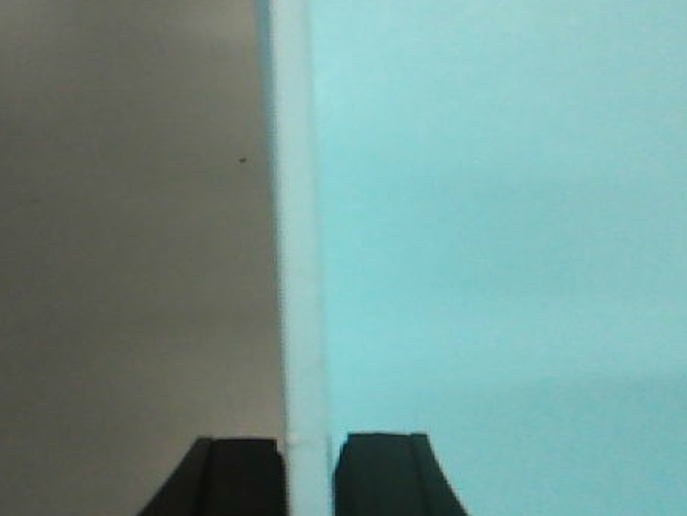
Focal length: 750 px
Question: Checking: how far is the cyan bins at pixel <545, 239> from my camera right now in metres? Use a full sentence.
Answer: From the lens, the cyan bins at pixel <545, 239> is about 0.21 m away.

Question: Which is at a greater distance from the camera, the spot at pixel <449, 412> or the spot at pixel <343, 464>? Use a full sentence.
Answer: Of the spot at pixel <449, 412> and the spot at pixel <343, 464>, the more remote from the camera is the spot at pixel <449, 412>.

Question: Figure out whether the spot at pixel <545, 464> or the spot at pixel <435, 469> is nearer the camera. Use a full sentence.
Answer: Between the spot at pixel <435, 469> and the spot at pixel <545, 464>, the one more in the foreground is the spot at pixel <435, 469>.

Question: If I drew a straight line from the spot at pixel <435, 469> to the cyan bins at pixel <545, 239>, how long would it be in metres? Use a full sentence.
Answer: Between the spot at pixel <435, 469> and the cyan bins at pixel <545, 239>, the distance is 0.12 m.

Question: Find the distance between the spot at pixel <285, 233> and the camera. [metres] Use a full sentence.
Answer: Looking through the camera, the spot at pixel <285, 233> is about 0.11 m away.

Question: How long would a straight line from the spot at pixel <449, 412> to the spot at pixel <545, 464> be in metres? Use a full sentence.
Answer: Going straight from the spot at pixel <449, 412> to the spot at pixel <545, 464> covers 0.03 m.

